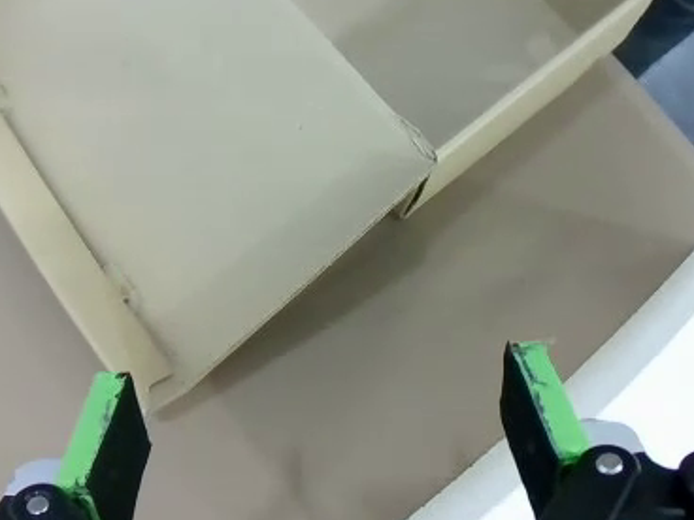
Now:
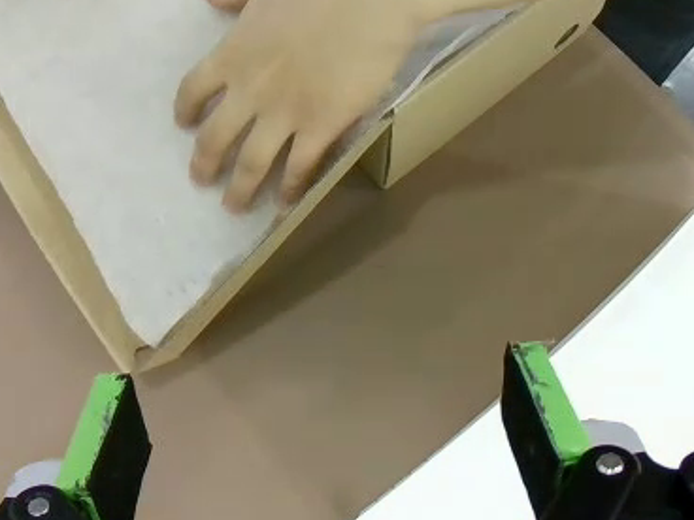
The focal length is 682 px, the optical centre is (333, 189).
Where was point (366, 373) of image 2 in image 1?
[382, 407]
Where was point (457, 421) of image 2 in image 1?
[469, 452]
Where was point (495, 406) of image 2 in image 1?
hidden
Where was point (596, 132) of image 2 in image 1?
[609, 164]
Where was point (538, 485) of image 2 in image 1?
on the gripper
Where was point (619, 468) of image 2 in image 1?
on the gripper
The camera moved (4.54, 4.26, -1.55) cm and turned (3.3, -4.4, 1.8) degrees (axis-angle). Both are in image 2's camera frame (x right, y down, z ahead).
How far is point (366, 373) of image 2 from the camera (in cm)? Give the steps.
Same point in image 1: (382, 407)
Lens distortion: too large to triangulate
Depth by eye ≈ 41.4 cm
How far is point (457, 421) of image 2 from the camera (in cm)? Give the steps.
Same point in image 1: (469, 452)
Lens distortion: too large to triangulate
Depth by eye ≈ 40.3 cm
